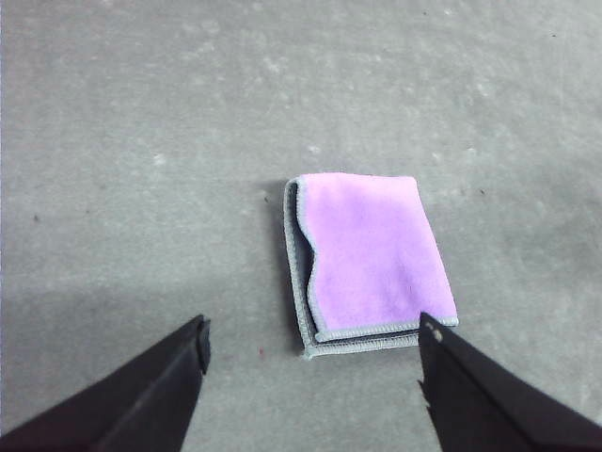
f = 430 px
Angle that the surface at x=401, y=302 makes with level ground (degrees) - 2°
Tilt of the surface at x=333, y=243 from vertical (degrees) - 61°
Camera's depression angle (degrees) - 58°
